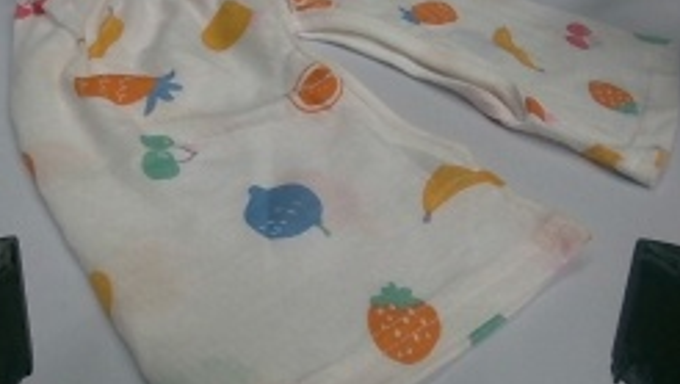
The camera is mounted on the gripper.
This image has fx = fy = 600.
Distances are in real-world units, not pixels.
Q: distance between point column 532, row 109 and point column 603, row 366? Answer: 13.0 cm
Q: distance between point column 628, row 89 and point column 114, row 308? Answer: 28.5 cm
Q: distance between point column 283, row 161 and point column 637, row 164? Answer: 15.6 cm
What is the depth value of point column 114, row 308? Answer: 17.2 cm
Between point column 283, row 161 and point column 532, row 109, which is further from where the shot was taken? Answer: point column 532, row 109
